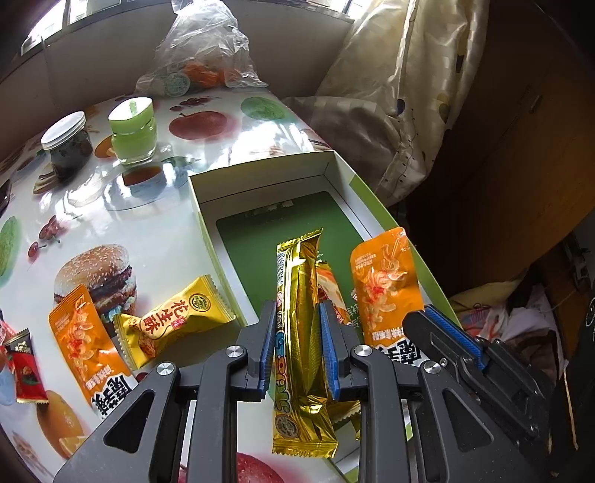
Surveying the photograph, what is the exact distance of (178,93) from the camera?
290 millimetres

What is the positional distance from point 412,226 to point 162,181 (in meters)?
0.88

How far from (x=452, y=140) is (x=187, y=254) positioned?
2.841 ft

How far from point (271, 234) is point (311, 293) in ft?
0.28

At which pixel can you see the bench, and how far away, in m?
(156,222), 0.171 m

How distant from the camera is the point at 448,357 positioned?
0.09 metres

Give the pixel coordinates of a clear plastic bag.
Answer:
(200,48)

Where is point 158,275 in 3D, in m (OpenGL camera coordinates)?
(-0.103, -0.019, -0.149)

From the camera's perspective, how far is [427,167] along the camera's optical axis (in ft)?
1.64

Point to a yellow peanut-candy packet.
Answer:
[174,315]

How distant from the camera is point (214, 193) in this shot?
18.4 cm

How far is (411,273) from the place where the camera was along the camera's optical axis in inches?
5.21

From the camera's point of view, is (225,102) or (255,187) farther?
(225,102)

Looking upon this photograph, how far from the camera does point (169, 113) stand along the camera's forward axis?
260mm

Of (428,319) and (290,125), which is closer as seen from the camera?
(428,319)

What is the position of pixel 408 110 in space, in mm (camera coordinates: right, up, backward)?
(255, 316, -404)

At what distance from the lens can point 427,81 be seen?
0.36 m

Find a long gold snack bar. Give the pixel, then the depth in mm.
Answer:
(299, 334), 103 mm

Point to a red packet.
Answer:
[25, 365]

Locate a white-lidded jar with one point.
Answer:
[68,142]

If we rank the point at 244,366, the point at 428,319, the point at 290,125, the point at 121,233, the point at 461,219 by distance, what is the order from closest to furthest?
the point at 244,366
the point at 428,319
the point at 121,233
the point at 290,125
the point at 461,219

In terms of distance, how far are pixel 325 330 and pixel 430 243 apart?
0.94 metres

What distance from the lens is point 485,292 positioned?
0.61 metres
